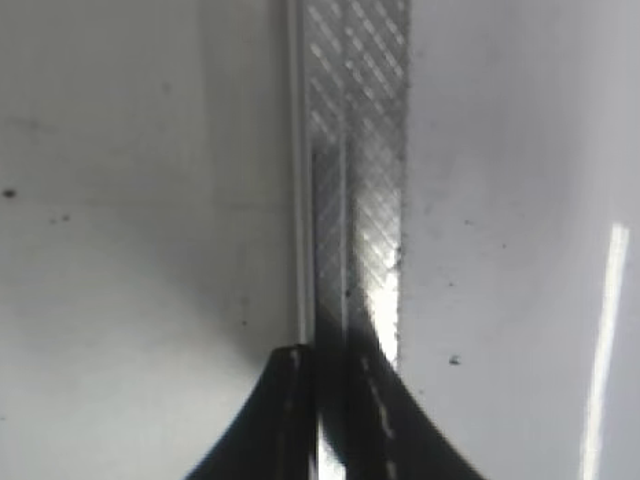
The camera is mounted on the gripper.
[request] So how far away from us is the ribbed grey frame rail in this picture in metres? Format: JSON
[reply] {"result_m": 0.100}
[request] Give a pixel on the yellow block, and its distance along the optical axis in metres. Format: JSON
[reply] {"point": null, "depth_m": null}
